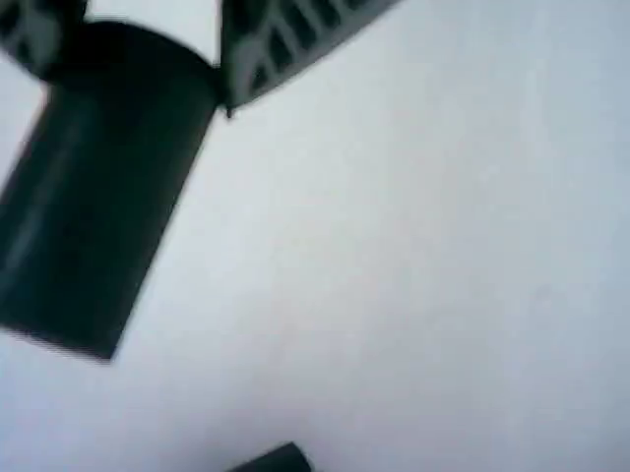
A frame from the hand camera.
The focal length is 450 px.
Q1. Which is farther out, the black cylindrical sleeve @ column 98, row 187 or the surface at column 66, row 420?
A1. The surface at column 66, row 420

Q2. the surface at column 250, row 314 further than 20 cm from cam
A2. Yes

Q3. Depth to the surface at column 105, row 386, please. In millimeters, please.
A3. 253 mm

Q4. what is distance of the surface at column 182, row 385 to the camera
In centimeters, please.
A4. 25.0 cm

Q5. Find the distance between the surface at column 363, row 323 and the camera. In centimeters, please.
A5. 23.9 cm

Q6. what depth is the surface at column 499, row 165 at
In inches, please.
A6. 9.0 in

